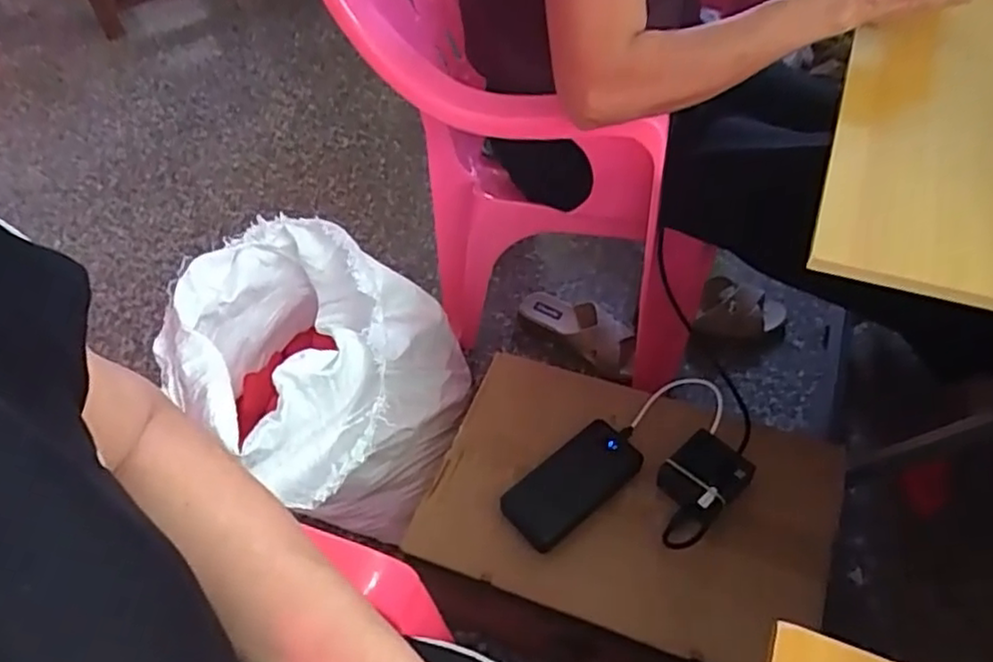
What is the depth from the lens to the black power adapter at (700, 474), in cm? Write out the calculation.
Opposite edges: (676, 450), (735, 499)
Physical size across the line of sight ≈ 8.2 cm
Size in pixels = √((735 − 676)² + (499 − 450)²) = 77 px
Focal length ≈ 690 px
Depth = focal length × physical size ÷ size in pixels = 690 × 8.2 ÷ 77 = 73.5 cm
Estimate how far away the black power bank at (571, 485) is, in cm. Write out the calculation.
Opposite edges: (516, 530), (629, 433)
Physical size across the line of sight ≈ 16.4 cm
Size in pixels = √((629 − 516)² + (530 − 433)²) = 149 px
Depth = focal length × physical size ÷ size in pixels = 690 × 16.4 ÷ 149 = 75.9 cm
